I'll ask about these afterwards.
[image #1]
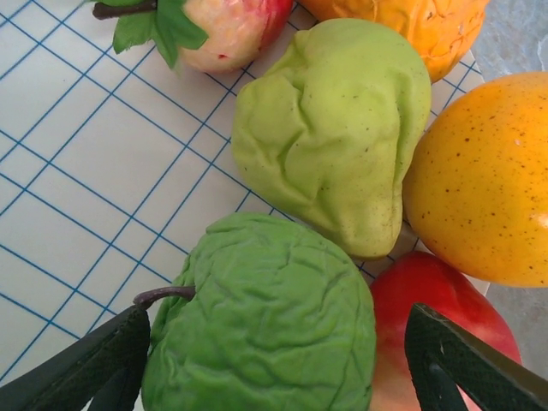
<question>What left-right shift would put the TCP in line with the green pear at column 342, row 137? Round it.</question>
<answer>Close to 2 centimetres to the right.</answer>
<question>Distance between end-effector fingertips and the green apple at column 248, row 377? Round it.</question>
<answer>Distance is 3 centimetres.</answer>
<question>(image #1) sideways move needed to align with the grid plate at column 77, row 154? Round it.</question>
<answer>Should be 8 centimetres to the left.</answer>
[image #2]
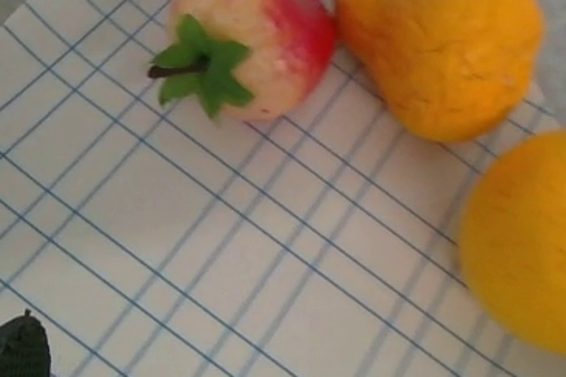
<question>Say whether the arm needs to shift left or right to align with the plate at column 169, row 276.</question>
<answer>My answer: left.</answer>
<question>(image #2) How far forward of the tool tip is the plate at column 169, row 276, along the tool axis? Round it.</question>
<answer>Approx. 10 centimetres.</answer>
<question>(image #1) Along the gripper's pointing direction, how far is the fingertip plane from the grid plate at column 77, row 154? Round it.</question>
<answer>Roughly 5 centimetres ahead of the tips.</answer>
